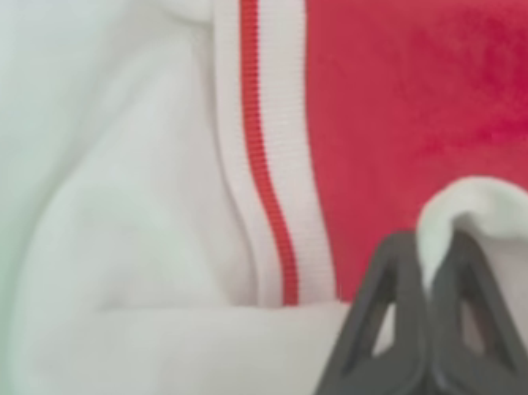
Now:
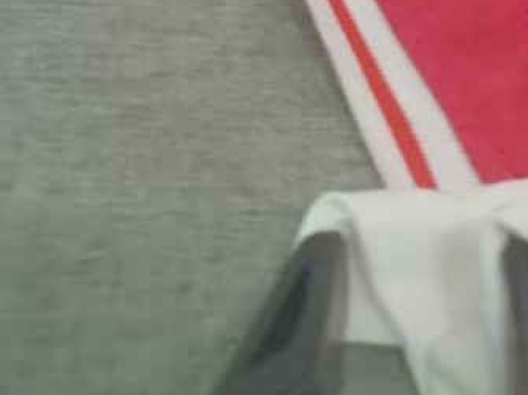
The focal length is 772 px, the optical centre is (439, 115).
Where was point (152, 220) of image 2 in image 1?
out of view
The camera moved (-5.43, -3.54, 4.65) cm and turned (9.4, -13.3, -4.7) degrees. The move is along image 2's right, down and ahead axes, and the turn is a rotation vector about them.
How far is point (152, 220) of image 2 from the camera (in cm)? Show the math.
In image 1: out of view, so can't triangulate
Depth ≈ 10.9 cm
